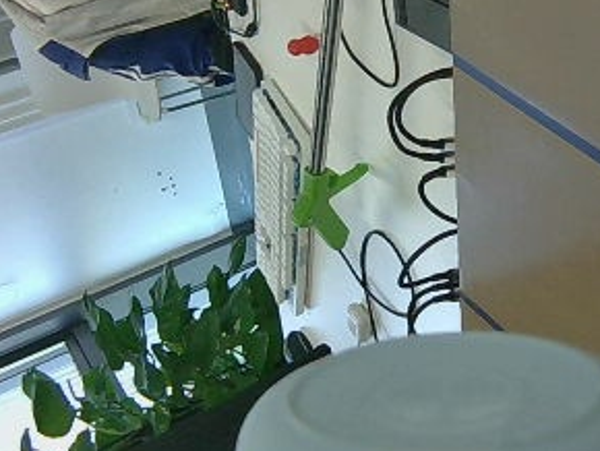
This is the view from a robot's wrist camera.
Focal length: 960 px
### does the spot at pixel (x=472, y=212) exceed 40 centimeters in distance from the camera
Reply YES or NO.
YES

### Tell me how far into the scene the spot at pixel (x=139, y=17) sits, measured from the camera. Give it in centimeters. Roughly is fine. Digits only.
159

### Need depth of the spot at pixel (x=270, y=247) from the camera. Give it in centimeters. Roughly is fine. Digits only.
152

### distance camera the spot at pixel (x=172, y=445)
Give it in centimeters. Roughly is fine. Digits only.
100

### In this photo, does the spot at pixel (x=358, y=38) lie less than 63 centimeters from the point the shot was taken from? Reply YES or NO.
NO

